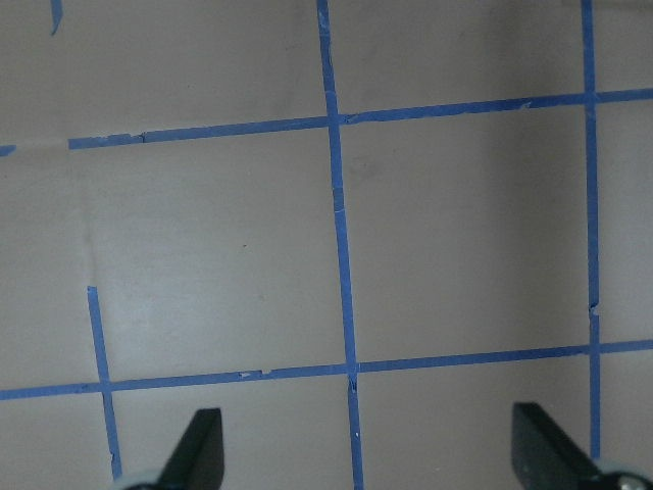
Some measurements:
> Checking: how far is the surface at <236, 436> from my camera right now? [centimetres]
The camera is 48.2 centimeters from the surface at <236, 436>.
> Checking: how far is the surface at <91, 352> from my camera right now? [centimetres]
The camera is 47.2 centimeters from the surface at <91, 352>.
> Checking: how far is the surface at <280, 106> from my camera right now? [centimetres]
The camera is 44.2 centimeters from the surface at <280, 106>.
